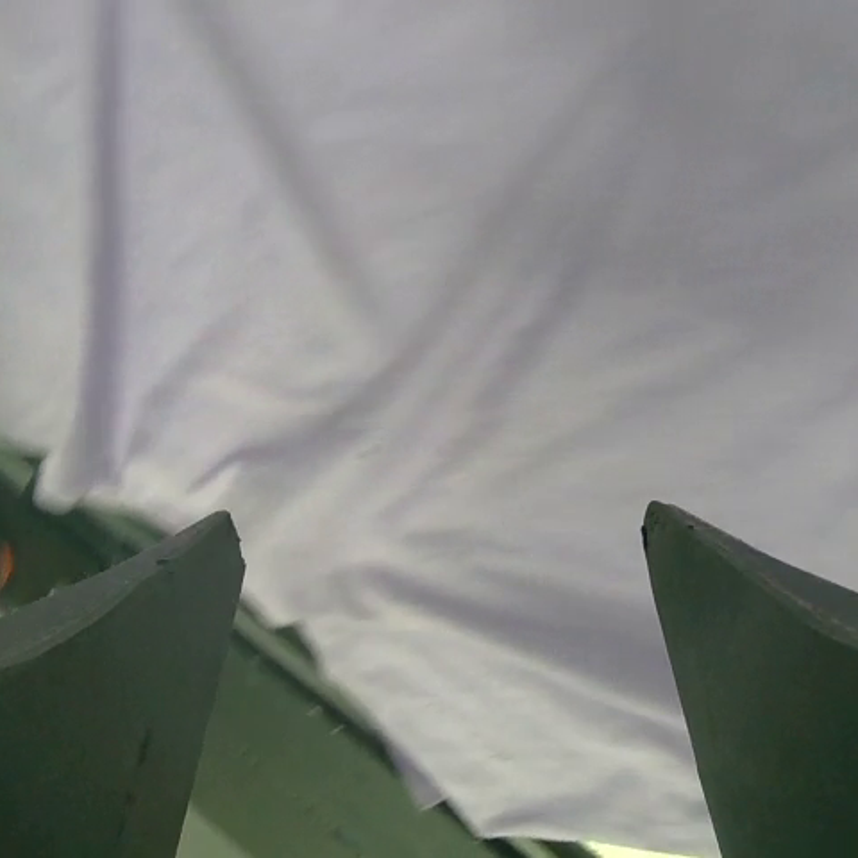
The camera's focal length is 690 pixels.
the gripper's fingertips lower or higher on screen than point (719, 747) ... higher
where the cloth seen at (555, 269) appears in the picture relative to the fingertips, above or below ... above
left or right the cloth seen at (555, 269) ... right
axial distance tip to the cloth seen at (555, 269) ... 12.5cm
